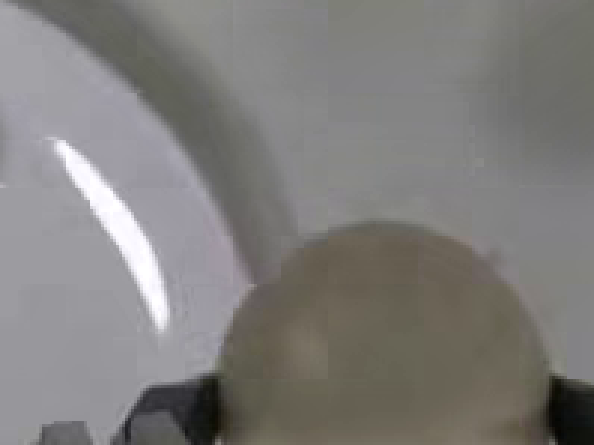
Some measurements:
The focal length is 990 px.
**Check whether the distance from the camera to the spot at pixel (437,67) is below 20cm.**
No.

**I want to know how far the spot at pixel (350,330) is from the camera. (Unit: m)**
0.220m.

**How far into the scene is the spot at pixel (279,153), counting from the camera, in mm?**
379mm.

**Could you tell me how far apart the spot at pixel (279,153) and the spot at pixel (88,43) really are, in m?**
0.082m.

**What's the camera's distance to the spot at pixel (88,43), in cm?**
36.6cm.

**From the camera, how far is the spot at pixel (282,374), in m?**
0.220m.

